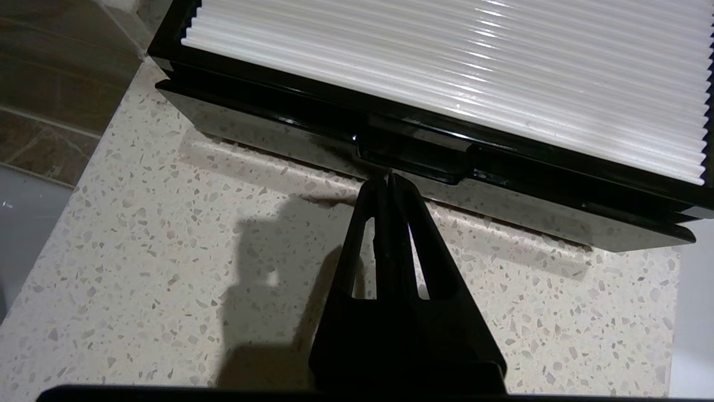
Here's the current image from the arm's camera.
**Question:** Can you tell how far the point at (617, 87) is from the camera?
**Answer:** Estimated at 138 mm.

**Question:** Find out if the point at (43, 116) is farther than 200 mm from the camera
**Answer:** Yes.

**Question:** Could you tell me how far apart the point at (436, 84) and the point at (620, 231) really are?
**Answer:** Close to 95 mm.

